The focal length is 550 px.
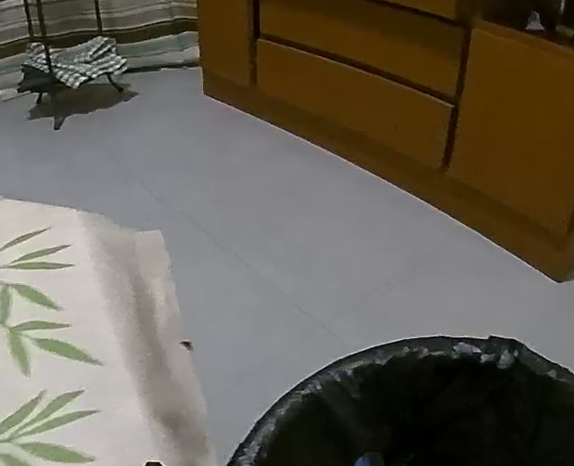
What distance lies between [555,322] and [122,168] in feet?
3.895

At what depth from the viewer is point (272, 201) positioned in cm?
136.6

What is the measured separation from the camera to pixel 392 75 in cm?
126.8

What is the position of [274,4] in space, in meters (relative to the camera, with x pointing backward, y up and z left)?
(-1.455, 0.652, 0.027)

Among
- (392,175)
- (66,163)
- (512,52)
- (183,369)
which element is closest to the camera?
(183,369)

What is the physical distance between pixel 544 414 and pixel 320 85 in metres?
1.274

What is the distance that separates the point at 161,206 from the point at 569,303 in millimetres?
987

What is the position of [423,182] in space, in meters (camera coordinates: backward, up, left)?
(-1.344, 0.133, -0.338)

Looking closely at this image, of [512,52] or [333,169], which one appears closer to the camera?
[512,52]

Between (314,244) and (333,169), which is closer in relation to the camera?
(314,244)

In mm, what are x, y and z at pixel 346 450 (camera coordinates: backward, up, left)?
(-314, -131, -37)

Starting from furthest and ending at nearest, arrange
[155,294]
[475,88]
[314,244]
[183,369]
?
1. [314,244]
2. [475,88]
3. [155,294]
4. [183,369]

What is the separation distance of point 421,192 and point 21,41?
1.649m

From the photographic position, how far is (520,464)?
12.56 inches

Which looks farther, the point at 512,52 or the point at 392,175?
the point at 392,175

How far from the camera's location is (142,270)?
0.829 ft

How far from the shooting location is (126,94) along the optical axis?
199.0cm

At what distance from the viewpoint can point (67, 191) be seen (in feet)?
4.702

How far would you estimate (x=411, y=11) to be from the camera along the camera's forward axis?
3.741 ft

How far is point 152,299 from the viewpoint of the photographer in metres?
0.239

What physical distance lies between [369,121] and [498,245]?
0.447 m

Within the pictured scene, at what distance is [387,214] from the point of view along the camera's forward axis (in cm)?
132.4

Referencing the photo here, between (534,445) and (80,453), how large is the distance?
287 mm
